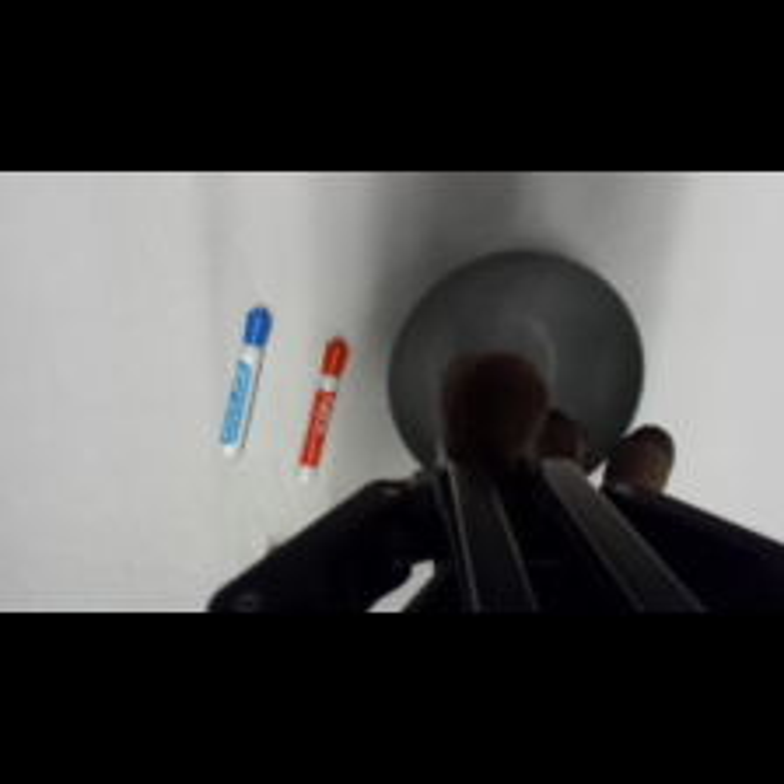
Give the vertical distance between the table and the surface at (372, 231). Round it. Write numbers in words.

zero centimetres

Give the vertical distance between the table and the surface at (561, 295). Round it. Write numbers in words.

three centimetres

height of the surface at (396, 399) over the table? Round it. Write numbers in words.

five centimetres

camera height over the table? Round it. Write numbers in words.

thirty-five centimetres

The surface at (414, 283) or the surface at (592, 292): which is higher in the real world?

the surface at (592, 292)

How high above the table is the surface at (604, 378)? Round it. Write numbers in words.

four centimetres

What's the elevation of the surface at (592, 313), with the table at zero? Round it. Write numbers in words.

four centimetres

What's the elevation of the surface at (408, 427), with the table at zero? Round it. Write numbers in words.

four centimetres

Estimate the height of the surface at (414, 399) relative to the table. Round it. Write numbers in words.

three centimetres

